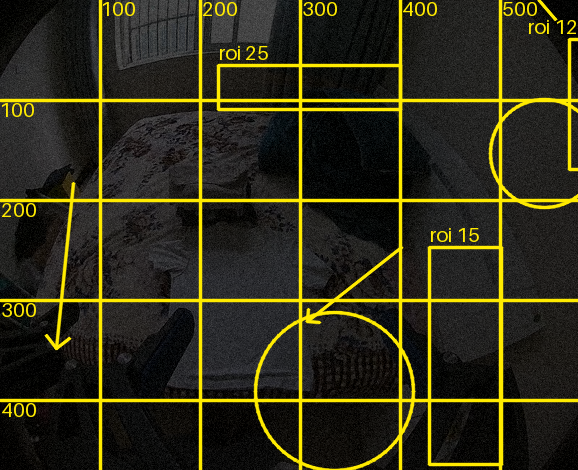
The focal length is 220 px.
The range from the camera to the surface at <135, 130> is one hundred nineteen centimetres.
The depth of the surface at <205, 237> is eighty-two centimetres.
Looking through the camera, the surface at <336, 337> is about seventy centimetres away.
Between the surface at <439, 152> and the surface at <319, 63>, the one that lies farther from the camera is the surface at <319, 63>.
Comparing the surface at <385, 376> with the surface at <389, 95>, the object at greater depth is the surface at <389, 95>.
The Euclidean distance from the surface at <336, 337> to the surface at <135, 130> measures one hundred eighty centimetres.
